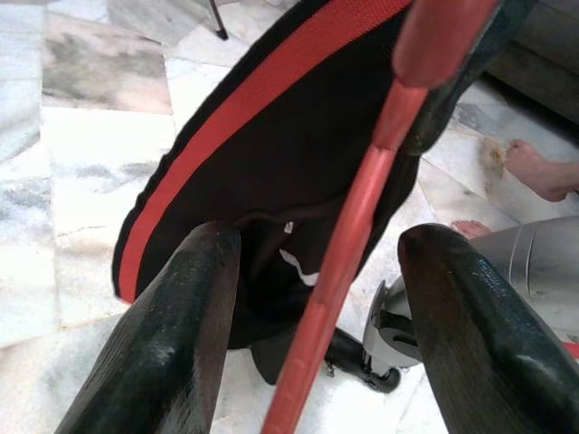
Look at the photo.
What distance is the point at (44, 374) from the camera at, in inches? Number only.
26.4
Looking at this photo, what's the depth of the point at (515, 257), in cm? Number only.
31.6
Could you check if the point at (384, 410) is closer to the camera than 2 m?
Yes.
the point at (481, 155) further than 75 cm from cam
Yes.
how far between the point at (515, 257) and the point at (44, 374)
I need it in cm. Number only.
77.5
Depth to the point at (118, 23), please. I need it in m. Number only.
1.141
